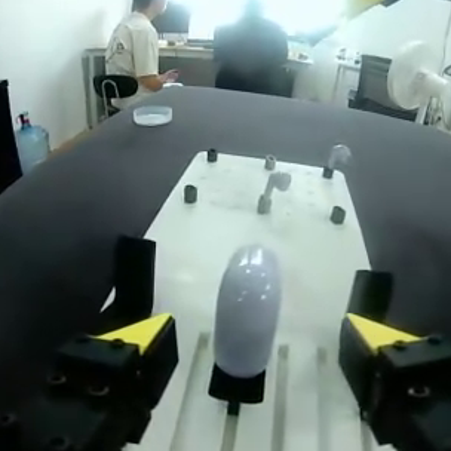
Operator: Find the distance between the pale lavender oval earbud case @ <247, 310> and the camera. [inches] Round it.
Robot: The pale lavender oval earbud case @ <247, 310> sits about 4 inches away.
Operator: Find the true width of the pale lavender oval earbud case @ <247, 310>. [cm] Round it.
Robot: The pale lavender oval earbud case @ <247, 310>: about 2 centimeters.
